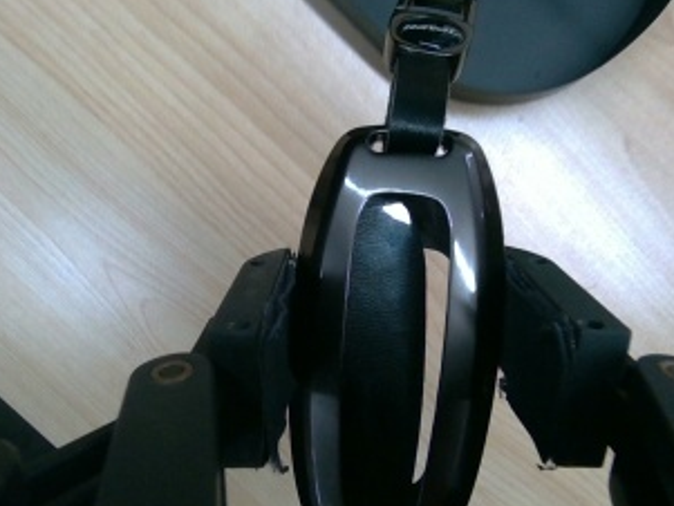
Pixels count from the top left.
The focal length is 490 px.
Using depth, how far is point (372, 460) from the black headband strap seen at (426, 66)? (in cm) Just the number. 8
depth of the glossy black headphone earcup seen at (397, 325)
(in cm) Just the number. 9
Point (110, 339) closer than the black headband strap seen at (426, 66)? Answer yes or no. No
